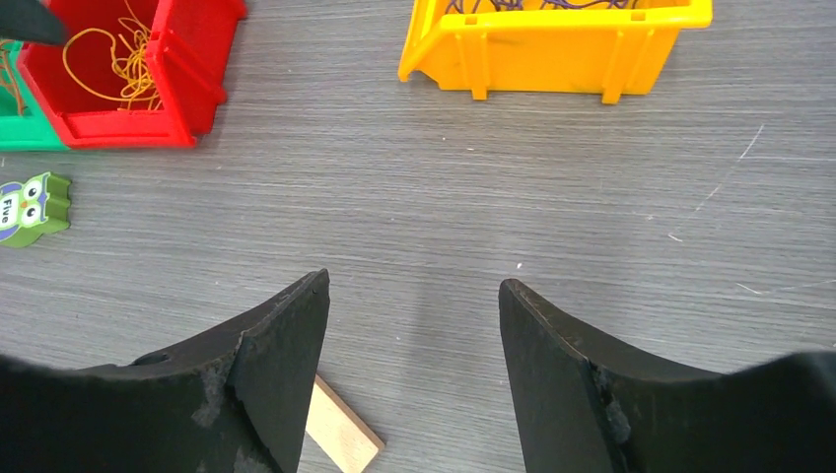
Operator: Determine the left-right offset of the owl toy from the fingertips.
Robot: 32 centimetres to the left
Operator: The wooden block right of the gripper?
Robot: no
Operator: Is the yellow bin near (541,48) still farther away than 42 centimetres along the line the tool tip is pointing?
Robot: no
Operator: Operator check: the yellow bin left or right of TCP?
Robot: right
Operator: How far ahead along the tool axis is the owl toy from the TCP?
Robot: roughly 16 centimetres
